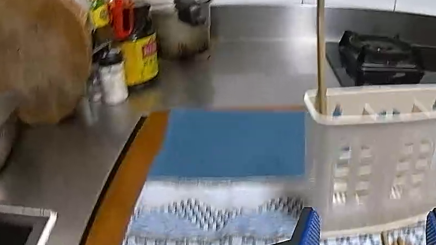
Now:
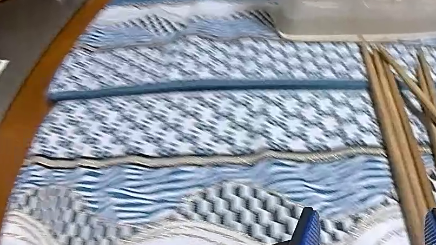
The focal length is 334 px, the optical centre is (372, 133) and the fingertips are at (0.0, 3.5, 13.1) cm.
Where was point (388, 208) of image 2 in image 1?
out of view
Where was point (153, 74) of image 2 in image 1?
out of view
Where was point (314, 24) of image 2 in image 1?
[342, 222]
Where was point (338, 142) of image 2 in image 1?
out of view
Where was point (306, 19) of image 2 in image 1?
[334, 219]
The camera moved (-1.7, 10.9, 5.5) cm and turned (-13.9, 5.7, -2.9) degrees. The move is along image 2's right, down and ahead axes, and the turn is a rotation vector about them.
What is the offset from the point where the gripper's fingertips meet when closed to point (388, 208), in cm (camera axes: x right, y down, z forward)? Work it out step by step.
Match in image 1: out of view, so can't triangulate
Depth by eye: about 19.3 cm
Right of the camera: about 0.9 cm
Down from the camera: about 4.5 cm
Offset = (right, down, depth) - fingertips = (0.9, 4.5, 19.3) - (0.0, 3.5, 13.1) = (0.9, 1.0, 6.2) cm
Between the fingers? no
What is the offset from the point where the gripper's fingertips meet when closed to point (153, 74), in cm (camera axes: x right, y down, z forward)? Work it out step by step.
Match in image 1: out of view, so can't triangulate
Depth by eye: about 21.8 cm
Right of the camera: about -17.1 cm
Down from the camera: about -4.5 cm
Offset = (right, down, depth) - fingertips = (-17.1, -4.5, 21.8) - (0.0, 3.5, 13.1) = (-17.1, -8.0, 8.7) cm
Between the fingers? no
